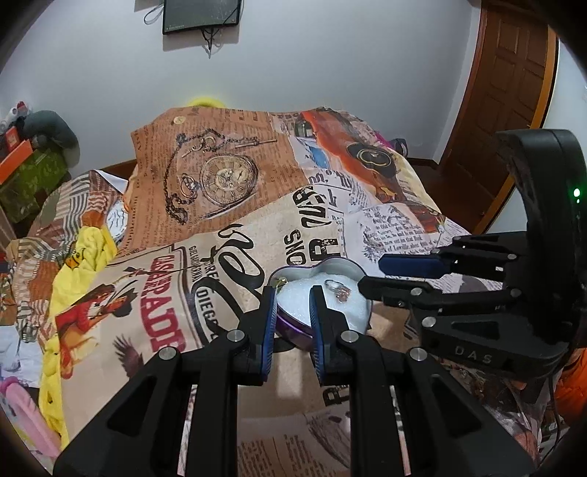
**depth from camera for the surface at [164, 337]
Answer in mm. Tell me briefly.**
Looks like 178 mm.

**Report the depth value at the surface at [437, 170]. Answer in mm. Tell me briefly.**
Somewhere near 1854 mm.

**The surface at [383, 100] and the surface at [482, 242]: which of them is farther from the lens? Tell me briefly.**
The surface at [383, 100], it's more distant.

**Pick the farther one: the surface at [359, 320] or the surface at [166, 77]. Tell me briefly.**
I think the surface at [166, 77].

